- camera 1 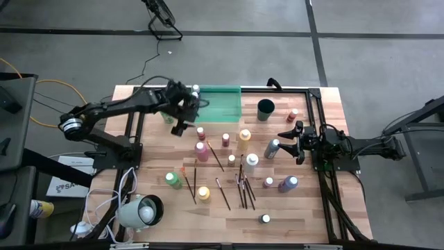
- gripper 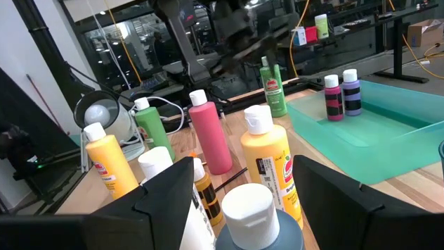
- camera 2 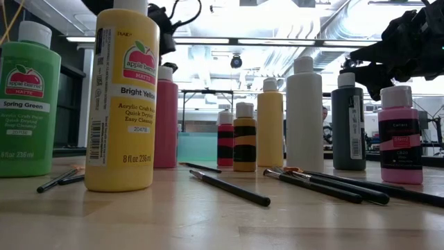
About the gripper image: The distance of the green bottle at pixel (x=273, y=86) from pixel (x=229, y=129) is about 16.9 cm.
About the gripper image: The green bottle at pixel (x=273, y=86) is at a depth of 58.8 cm.
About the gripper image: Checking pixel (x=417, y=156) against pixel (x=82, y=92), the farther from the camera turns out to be pixel (x=82, y=92).
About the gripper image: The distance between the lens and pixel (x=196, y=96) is 39.5 cm.
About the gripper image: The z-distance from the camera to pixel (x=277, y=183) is 23.7 cm.
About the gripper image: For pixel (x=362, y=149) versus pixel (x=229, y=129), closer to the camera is pixel (x=362, y=149).
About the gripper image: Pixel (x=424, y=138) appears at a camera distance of 29.7 cm.
